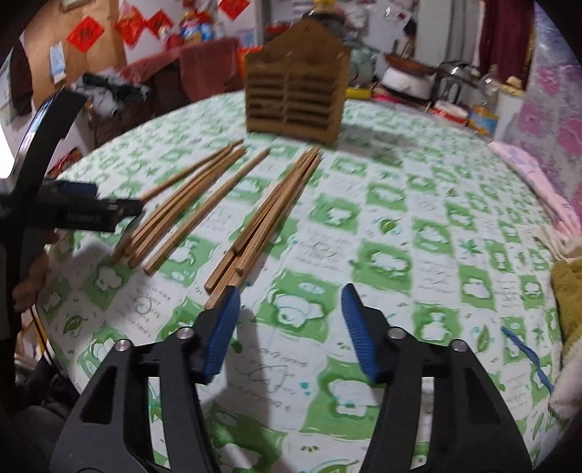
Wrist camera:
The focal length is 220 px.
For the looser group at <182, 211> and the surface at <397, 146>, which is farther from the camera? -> surface at <397, 146>
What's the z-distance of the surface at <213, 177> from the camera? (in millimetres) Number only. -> 229
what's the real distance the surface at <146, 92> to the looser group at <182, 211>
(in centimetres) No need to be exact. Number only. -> 189
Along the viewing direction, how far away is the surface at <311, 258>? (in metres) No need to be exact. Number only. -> 0.16
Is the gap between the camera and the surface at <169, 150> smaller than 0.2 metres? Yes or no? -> no
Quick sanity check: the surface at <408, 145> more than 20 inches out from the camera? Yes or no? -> no
